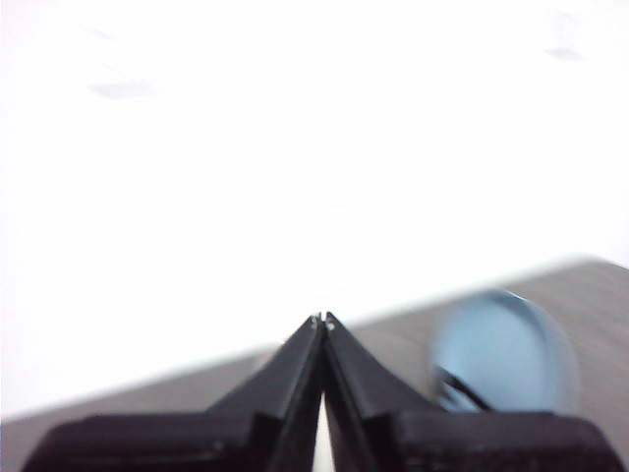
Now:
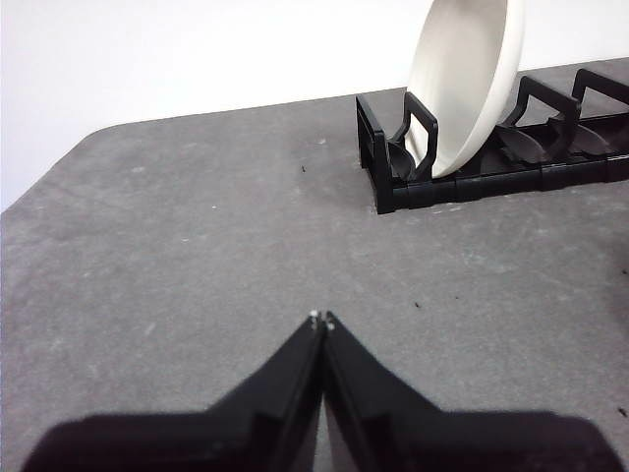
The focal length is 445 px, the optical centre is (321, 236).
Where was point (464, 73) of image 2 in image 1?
hidden
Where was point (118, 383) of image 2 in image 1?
out of view
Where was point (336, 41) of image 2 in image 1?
[182, 326]
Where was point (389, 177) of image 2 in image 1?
out of view
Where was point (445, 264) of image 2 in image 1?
out of view
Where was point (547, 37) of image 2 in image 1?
[355, 297]
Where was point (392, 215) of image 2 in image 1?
out of view
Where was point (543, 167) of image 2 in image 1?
out of view
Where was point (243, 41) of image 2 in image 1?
[89, 340]
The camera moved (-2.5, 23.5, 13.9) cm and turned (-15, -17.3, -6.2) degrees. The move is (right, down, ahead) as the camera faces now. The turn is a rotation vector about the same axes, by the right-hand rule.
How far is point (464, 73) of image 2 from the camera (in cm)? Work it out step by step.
Same point in image 1: hidden, so can't triangulate
Estimated depth ≈ 42.2 cm
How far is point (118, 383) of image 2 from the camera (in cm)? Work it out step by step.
Same point in image 1: out of view, so can't triangulate
Estimated depth ≈ 27.7 cm
